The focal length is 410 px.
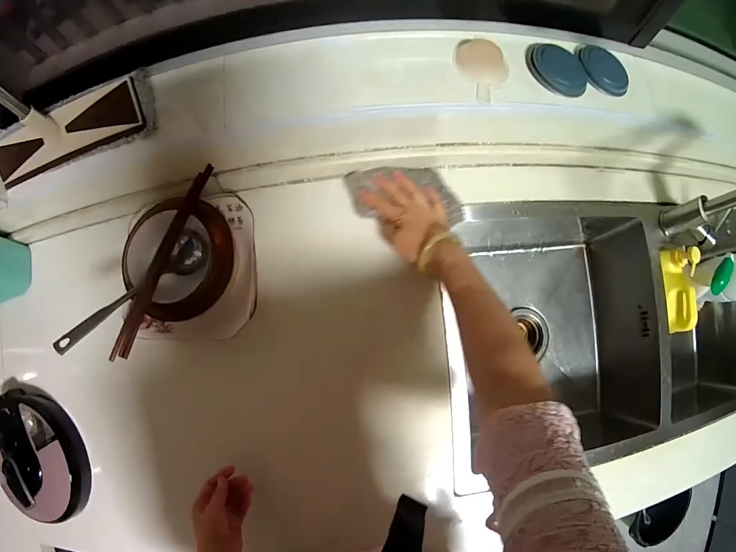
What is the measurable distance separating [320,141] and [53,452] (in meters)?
0.630

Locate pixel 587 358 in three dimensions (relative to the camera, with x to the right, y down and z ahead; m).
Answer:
(0.478, 0.160, 0.767)

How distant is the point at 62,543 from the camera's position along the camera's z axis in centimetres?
46.7

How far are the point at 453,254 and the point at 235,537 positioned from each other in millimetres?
422

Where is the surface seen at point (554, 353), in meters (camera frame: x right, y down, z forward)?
(0.394, 0.150, 0.771)

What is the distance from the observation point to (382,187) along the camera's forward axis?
55.0cm

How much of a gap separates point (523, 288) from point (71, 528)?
0.999 m

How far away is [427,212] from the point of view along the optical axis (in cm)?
53.6

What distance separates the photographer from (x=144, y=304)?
41.4 centimetres

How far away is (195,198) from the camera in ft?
1.468

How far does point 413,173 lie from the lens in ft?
1.871

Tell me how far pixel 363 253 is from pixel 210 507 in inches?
15.08

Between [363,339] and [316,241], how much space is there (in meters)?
0.149

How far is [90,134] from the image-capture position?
404mm

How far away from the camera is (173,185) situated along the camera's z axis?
0.560m

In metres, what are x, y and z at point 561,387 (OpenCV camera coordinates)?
(0.401, 0.212, 0.735)

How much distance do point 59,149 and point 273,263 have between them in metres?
0.343

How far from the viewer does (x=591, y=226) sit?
2.357 ft
